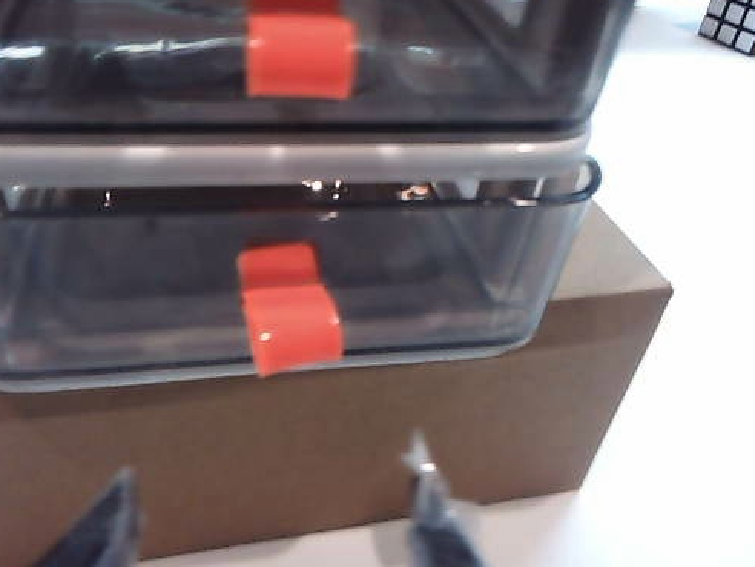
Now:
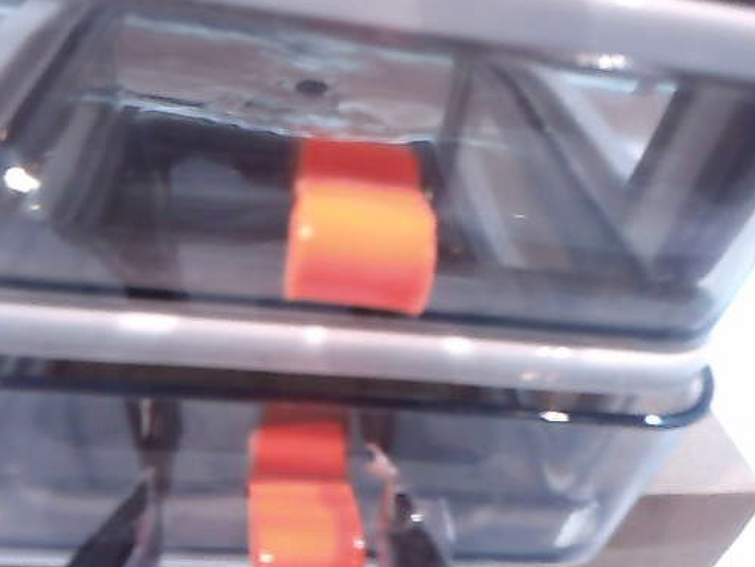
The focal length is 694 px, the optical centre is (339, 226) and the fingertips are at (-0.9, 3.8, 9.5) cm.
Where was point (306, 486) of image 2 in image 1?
[288, 288]
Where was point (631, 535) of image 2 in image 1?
[564, 334]
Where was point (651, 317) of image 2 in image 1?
[538, 111]
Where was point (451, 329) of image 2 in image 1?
[382, 137]
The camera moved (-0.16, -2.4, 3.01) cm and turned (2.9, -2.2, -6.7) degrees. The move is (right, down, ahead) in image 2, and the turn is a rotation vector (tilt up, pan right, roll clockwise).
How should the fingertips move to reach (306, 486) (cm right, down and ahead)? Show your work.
In image 1: (288, 288)
Lens distortion: small
Without the rotation = (288, 288) rotated by (-2.9, 2.2, 6.7) degrees = (306, 318)
Parallax in y = 318 - 486 = -168 px
Pixels from centre = 318 - 226 = 92 px
Depth = (focal length × move down - pixels from centre × move ahead) / parallax = (694 × (-2.4) - 92 × 3.01) / (-168) = (-1665.6 - 276.92) / (-168) = -1942.52 / (-168) = 11.6 cm
Right of the camera = (x - centre x) × depth / focal length = (306 - 339) × 11.6 / 694 = -0.6 cm
Down from the camera = (y - centre y) × depth / focal length = (486 - 226) × 11.6 / 694 = 4.3 cm
From the fingertips = (right, down, depth) - fingertips = (-0.6, 4.3, 11.6) - (-0.9, 3.8, 9.5) = (0.3, 0.5, 2.1) cm
Between the fingers? no
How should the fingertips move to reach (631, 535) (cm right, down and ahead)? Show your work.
In image 1: (564, 334)
Lens distortion: small
Without the rotation = (564, 334) rotated by (-2.9, 2.2, 6.7) degrees = (580, 400)
Parallax in y = 400 - 535 = -135 px
Pixels from centre = 400 - 226 = 174 px
Depth = (focal length × move down - pixels from centre × move ahead) / parallax = (694 × (-2.4) - 174 × 3.01) / (-135) = (-1665.6 - 523.74) / (-135) = -2189.34 / (-135) = 16.2 cm
Right of the camera ≈ 6.7 cm
Down from the camera ≈ 7.1 cm
From the fingertips = (right, down, depth) - fingertips = (6.7, 7.1, 16.2) - (-0.9, 3.8, 9.5) = (7.6, 3.3, 6.7) cm
Between the fingers? no
